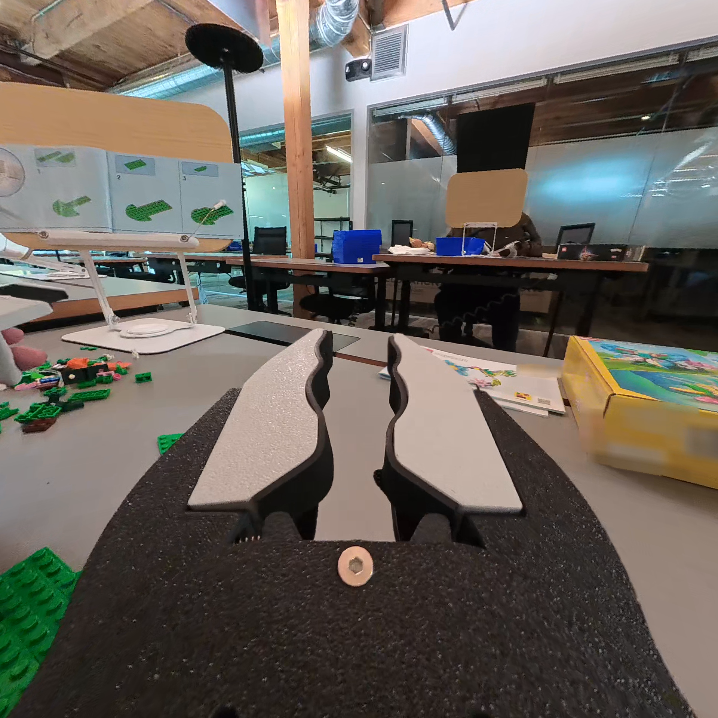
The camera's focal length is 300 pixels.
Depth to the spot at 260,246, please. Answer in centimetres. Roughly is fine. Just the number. 351
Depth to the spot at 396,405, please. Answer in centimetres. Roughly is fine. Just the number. 10
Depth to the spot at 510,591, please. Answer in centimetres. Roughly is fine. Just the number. 5
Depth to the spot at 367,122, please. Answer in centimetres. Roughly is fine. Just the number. 355
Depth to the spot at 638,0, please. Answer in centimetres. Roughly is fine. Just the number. 238
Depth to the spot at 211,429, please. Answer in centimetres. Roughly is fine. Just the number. 8
